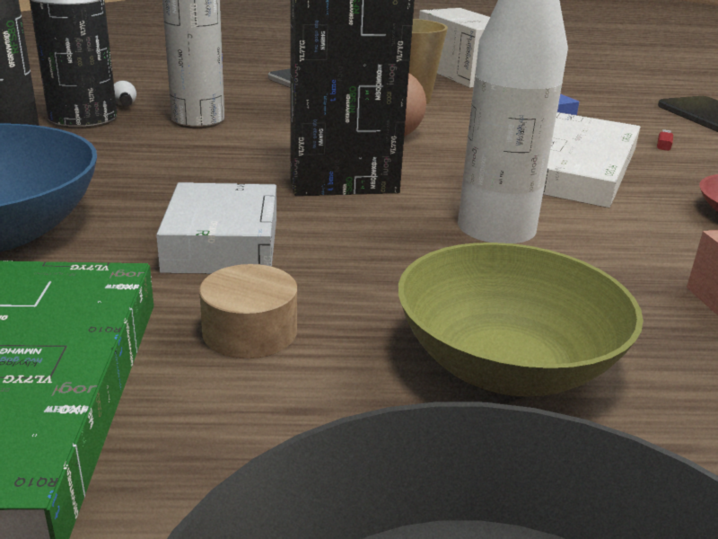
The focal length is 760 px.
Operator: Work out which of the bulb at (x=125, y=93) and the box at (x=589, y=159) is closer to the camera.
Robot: box
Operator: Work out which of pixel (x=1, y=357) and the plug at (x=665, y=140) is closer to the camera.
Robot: pixel (x=1, y=357)
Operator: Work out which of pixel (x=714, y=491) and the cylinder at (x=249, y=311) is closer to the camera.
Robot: pixel (x=714, y=491)
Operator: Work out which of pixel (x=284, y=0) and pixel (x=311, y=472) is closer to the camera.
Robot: pixel (x=311, y=472)
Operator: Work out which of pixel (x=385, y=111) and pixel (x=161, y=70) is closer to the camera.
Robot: pixel (x=385, y=111)
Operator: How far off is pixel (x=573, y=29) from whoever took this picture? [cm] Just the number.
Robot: 130.0
